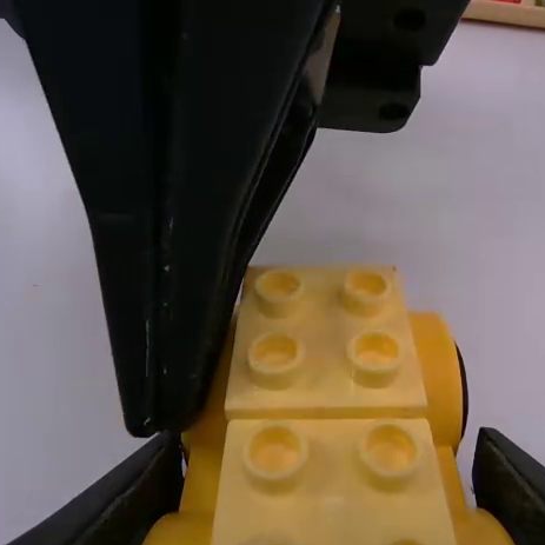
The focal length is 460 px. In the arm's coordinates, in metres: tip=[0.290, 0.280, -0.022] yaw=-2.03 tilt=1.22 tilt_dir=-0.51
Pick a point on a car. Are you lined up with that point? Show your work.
Car: pixel (332, 390)
Spot straight below the gripper: (329, 457)
Offset right in the image ≈ -0.003 m
Offset up in the image ≈ -0.001 m
Image right, in the arm's axes = (cos(yaw), sin(yaw)) = (cos(-2.03), sin(-2.03)) = (-0.443, -0.896)
Image up, in the arm's axes = (-sin(yaw), cos(yaw)) = (0.896, -0.443)
Move = offset right × image right + offset up × image up = -0.003 × (-0.443, -0.896) + (-0.001) × (0.896, -0.443) = (0.000, 0.003) m
Target = tip + move = (0.290, 0.280) + (0.000, 0.003) = (0.290, 0.283) m
Distance to move = √(0.000² + 0.003²) = 0.003 m
Lined up (within 0.02 m)? 0.003 < 0.02, so yes
